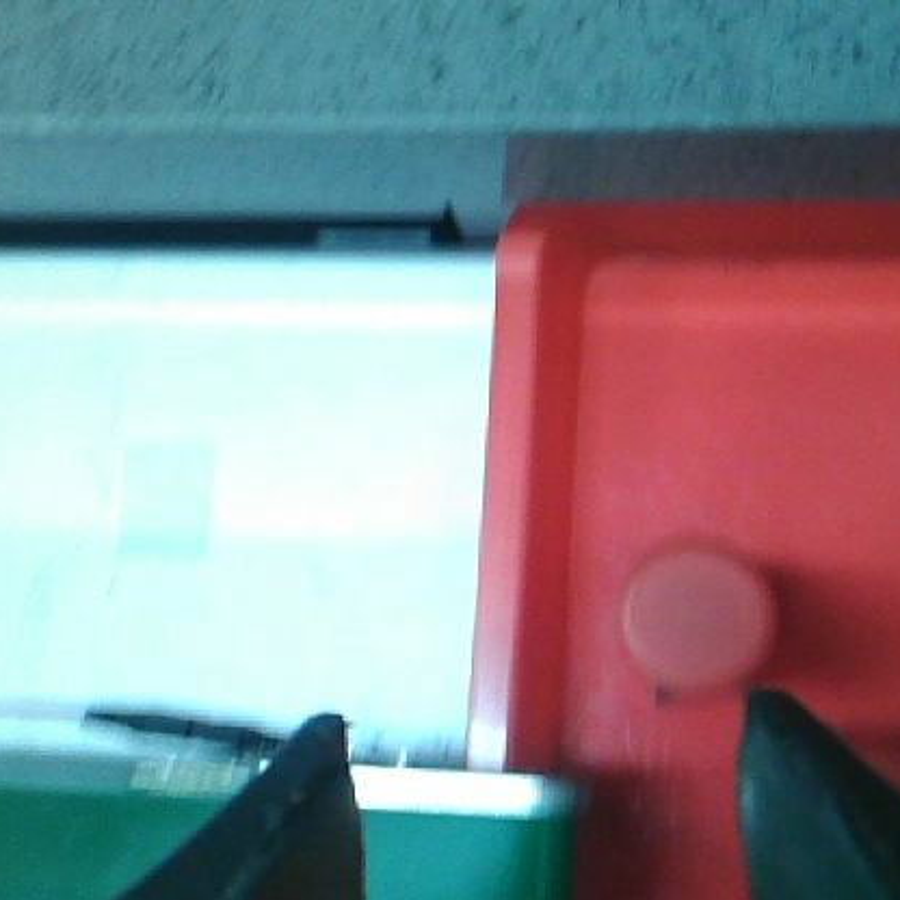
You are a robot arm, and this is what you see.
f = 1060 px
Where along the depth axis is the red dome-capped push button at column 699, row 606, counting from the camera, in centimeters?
About 24.4 centimeters.
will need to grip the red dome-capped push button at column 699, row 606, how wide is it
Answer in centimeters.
roughly 3.4 centimeters
